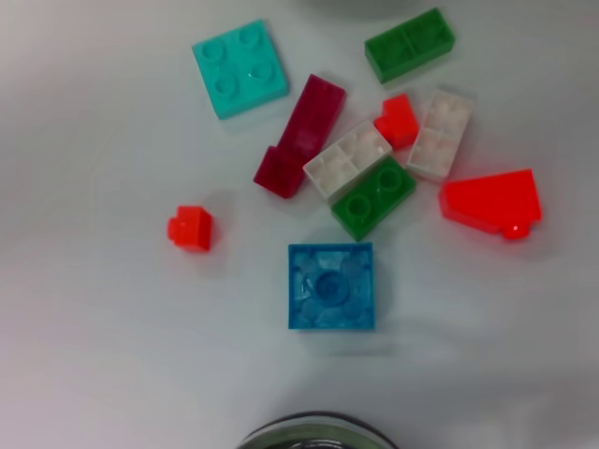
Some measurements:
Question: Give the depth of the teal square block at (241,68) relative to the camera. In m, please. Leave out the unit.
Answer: 0.231

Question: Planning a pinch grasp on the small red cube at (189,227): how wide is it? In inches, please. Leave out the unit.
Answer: 0.7

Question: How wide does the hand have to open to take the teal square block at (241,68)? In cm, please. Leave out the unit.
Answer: 3.2

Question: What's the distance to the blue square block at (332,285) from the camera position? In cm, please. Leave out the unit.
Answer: 20.9

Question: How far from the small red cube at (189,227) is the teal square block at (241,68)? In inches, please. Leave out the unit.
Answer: 2.7

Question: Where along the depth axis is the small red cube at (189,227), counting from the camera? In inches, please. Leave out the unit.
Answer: 8.4

